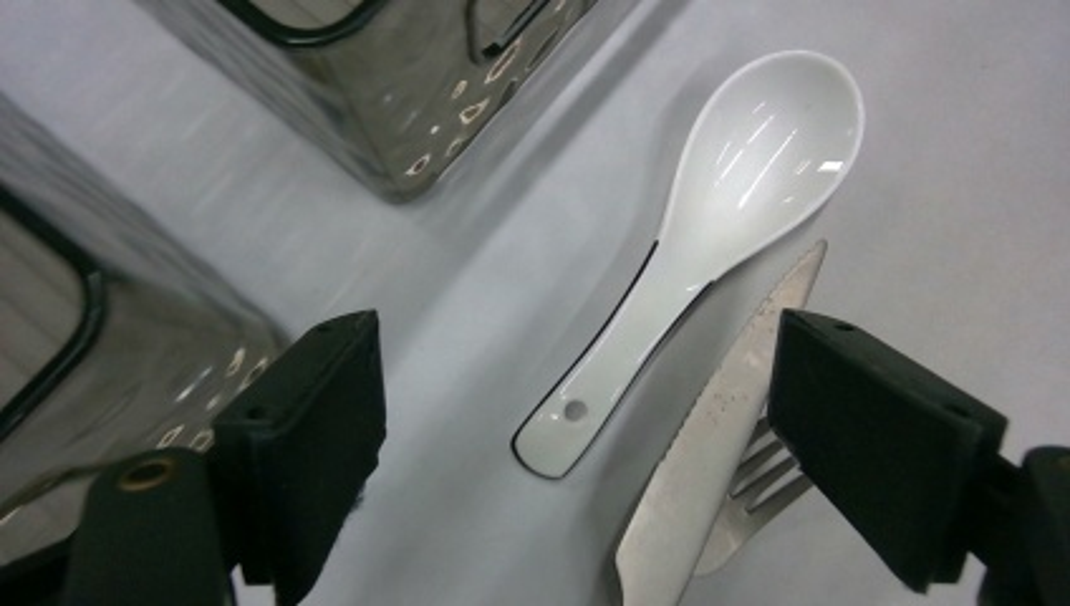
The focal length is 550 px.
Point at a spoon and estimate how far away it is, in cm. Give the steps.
Location: (773, 140)
Opposite edges: (531, 466), (833, 62)
Size in the image = √((833 − 531)² + (466 − 62)²) = 504 px
Real size ≈ 13.5 cm
Depth = focal length × real size ÷ size in the image = 550 × 13.5 ÷ 504 = 14.7 cm
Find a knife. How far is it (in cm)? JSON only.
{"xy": [659, 549], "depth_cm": 13.5}
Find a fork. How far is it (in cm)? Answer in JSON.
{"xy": [755, 503], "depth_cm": 14.9}
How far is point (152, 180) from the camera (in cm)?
15.7
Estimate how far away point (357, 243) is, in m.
0.16
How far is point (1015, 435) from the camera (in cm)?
15.5
